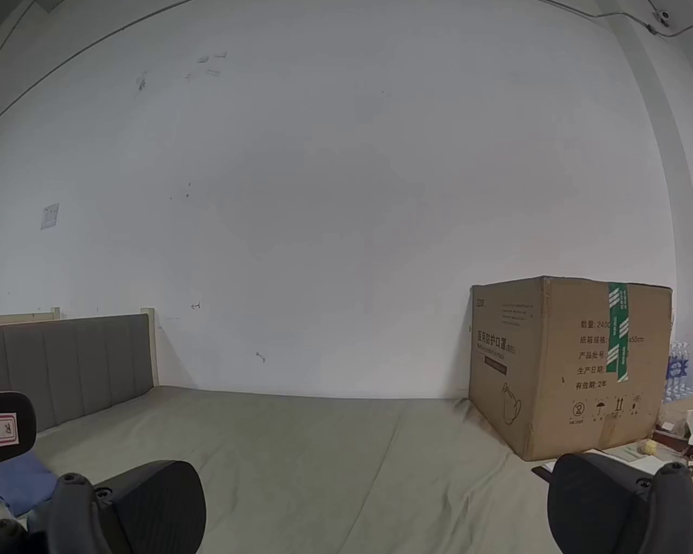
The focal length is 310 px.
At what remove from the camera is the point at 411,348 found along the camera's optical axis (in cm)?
126.3

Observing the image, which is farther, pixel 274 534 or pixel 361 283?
pixel 361 283

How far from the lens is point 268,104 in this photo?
1418 mm

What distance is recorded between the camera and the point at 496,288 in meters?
0.982

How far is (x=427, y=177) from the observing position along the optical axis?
1316 mm

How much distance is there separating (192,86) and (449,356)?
79.26 inches

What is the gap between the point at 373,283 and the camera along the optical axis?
129.9 centimetres

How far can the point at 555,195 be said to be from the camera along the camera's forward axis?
49.53 inches

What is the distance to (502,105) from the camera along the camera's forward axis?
1.314 meters

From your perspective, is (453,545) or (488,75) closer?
(453,545)

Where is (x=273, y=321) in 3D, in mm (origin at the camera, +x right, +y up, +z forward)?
(-320, -188, 1320)

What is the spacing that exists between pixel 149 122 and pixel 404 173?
150.4 cm

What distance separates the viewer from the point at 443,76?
1355 mm

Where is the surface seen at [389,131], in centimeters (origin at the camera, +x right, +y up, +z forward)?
(19.0, 68.5, 134.9)

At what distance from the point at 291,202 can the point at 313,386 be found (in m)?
0.820

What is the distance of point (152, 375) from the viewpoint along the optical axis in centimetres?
128.9

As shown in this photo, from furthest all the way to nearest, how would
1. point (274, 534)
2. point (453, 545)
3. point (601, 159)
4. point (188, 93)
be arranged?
point (188, 93) > point (601, 159) > point (274, 534) > point (453, 545)

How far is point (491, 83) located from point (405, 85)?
0.473 m

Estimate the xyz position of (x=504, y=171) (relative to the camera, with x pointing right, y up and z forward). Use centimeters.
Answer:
(72.9, 51.9, 128.8)

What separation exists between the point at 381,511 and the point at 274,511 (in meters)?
0.210

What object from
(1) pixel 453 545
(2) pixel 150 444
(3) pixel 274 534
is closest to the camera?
(1) pixel 453 545

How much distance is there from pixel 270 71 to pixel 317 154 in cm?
63.6
